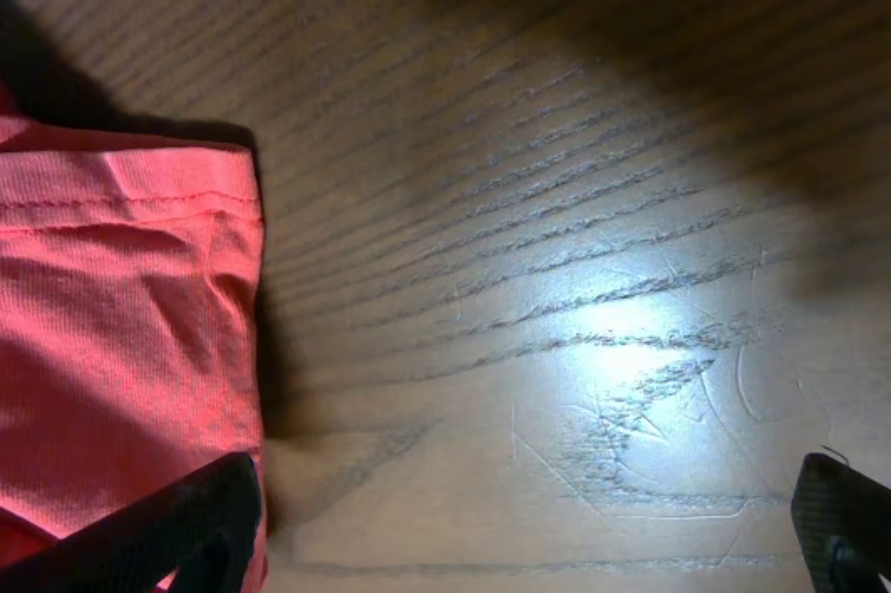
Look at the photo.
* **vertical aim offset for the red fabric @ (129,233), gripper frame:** Up 0.031 metres
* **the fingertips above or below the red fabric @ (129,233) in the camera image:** Below
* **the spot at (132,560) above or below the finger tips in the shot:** Below
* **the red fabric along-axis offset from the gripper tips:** 0.054 metres
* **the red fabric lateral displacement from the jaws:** Left 0.097 metres
